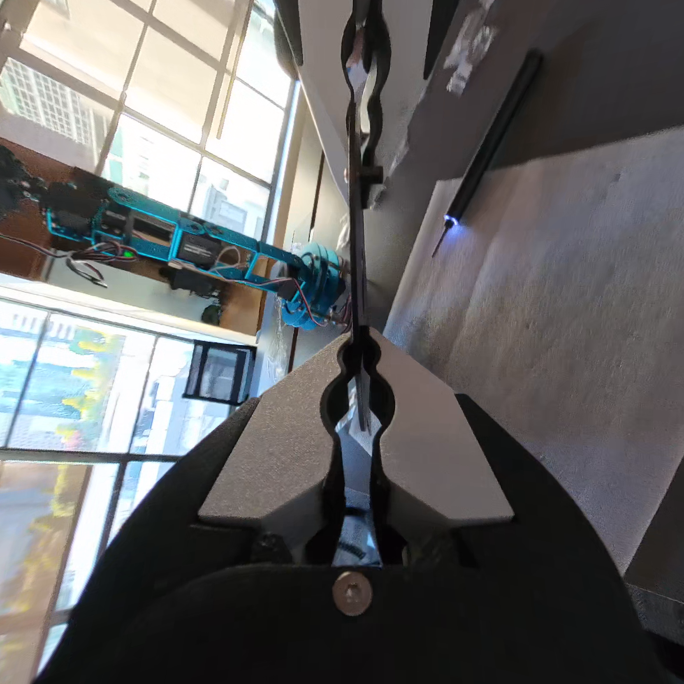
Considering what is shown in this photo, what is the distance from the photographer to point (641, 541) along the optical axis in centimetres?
15.9

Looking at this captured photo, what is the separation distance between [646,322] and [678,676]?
47.62 inches

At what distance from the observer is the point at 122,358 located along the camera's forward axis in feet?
10.558

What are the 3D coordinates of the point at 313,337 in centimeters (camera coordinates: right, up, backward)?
(-4.7, 0.4, -57.6)

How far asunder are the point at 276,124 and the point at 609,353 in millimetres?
5389

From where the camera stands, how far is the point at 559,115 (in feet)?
0.899

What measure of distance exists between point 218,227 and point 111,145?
4090 mm

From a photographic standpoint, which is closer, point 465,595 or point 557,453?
point 465,595

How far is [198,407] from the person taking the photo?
3.466 meters

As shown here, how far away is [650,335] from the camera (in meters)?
0.180

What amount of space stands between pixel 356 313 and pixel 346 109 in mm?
110

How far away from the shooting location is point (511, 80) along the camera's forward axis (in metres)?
0.332

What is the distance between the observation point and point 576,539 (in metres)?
0.055

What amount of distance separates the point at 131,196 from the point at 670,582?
1.686 feet

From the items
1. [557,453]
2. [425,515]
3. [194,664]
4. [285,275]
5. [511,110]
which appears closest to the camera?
[194,664]

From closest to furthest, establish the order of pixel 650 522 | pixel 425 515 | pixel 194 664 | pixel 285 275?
pixel 194 664, pixel 425 515, pixel 650 522, pixel 285 275

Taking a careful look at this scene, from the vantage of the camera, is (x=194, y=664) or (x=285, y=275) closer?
(x=194, y=664)

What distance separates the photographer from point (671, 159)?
0.197 m

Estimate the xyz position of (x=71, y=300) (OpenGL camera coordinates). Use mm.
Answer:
(-2085, 303, -2738)

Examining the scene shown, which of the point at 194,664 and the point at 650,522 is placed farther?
the point at 650,522

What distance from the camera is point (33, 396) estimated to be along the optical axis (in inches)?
111.77

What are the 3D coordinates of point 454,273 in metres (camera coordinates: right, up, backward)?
(0.111, 0.065, -0.324)

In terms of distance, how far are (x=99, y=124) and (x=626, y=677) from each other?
4.663 meters
